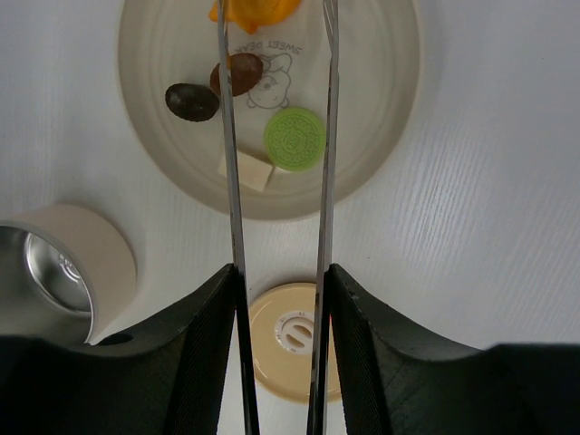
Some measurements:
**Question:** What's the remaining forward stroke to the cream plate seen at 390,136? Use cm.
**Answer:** Around 11.1 cm.

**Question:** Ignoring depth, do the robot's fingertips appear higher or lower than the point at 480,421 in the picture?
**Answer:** Higher.

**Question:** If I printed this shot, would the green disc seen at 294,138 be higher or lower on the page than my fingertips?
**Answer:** Higher.

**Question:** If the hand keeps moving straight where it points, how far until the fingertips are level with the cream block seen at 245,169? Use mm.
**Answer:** Around 107 mm.

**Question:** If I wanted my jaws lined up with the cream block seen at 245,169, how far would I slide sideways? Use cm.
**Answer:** 2.7 cm left.

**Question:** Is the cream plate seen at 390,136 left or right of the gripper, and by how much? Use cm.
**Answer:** 7.0 cm right.

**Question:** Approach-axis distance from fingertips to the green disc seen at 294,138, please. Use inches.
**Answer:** Around 4.7 in.

